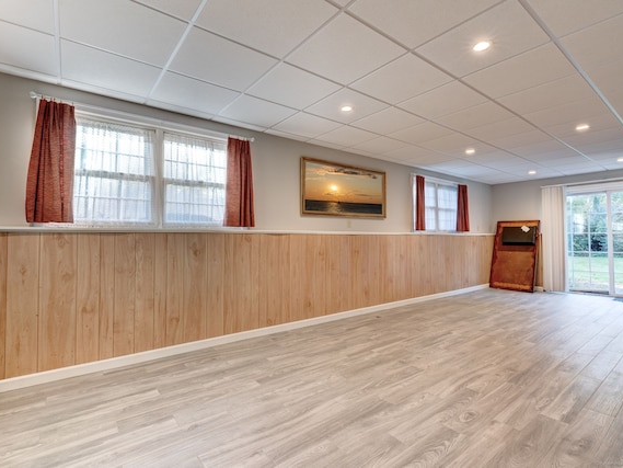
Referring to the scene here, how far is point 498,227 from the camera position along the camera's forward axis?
810 cm

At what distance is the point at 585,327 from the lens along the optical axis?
4.34m

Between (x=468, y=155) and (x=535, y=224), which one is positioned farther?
(x=535, y=224)

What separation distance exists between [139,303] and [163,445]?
167 centimetres

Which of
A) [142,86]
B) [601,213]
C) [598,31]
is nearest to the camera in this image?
[598,31]

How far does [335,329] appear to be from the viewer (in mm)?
4224

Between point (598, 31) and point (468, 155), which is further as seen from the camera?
point (468, 155)

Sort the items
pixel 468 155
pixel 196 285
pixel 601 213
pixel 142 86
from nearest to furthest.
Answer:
pixel 142 86
pixel 196 285
pixel 468 155
pixel 601 213

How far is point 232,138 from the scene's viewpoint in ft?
12.5

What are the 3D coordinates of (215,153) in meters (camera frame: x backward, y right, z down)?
(-3.75, -1.21, -1.00)

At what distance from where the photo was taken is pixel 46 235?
2.67m

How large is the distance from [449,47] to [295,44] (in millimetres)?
1143

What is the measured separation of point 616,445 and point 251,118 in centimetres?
407

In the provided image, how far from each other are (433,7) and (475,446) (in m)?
2.67

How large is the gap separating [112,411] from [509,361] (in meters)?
3.59

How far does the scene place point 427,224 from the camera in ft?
21.3

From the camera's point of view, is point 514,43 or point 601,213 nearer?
point 514,43

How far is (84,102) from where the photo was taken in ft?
9.45

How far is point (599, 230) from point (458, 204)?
9.56 ft

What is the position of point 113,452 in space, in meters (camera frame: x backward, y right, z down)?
(-1.78, -1.19, 1.30)

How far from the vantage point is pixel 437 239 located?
6.57 metres

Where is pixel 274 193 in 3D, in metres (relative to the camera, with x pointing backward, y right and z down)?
(-4.22, -0.52, -0.57)

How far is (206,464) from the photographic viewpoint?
5.55 feet
